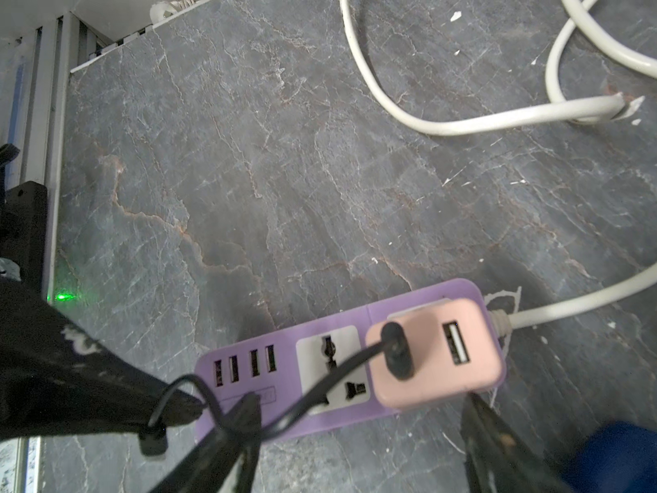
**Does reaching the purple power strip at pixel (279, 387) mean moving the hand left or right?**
Left.

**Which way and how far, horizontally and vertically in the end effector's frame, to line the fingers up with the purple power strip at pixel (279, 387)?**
41 millimetres left, 25 millimetres down.

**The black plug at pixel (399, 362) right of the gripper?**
Yes.

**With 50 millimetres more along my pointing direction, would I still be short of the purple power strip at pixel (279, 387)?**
No.

